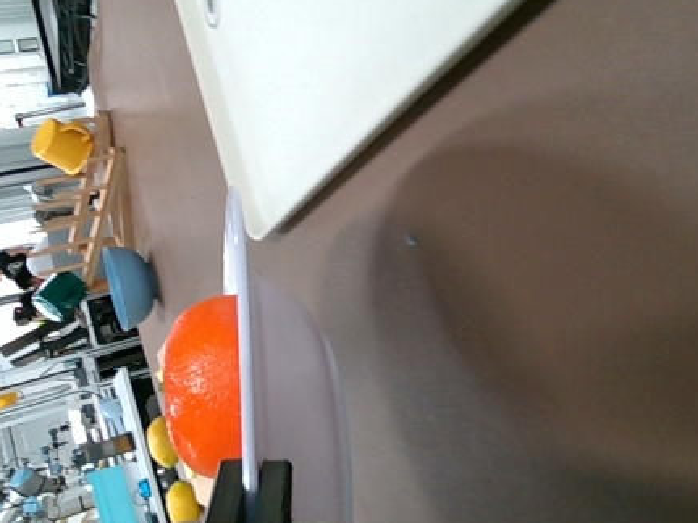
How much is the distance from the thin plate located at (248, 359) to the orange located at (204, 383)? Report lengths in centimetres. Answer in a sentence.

The actual distance between the thin plate located at (248, 359) and the orange located at (204, 383) is close to 4.7 cm.

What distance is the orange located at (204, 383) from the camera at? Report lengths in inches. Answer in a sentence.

The orange located at (204, 383) has a depth from the camera of 8.2 in.

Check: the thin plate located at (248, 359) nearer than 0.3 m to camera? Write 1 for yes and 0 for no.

1

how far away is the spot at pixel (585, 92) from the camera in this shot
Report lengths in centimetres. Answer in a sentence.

The distance from the camera to the spot at pixel (585, 92) is 18.1 cm.

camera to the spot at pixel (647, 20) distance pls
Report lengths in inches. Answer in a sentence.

From the lens, the spot at pixel (647, 20) is about 6.3 in away.

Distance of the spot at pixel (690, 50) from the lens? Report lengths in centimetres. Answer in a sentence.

The camera is separated from the spot at pixel (690, 50) by 15.3 cm.

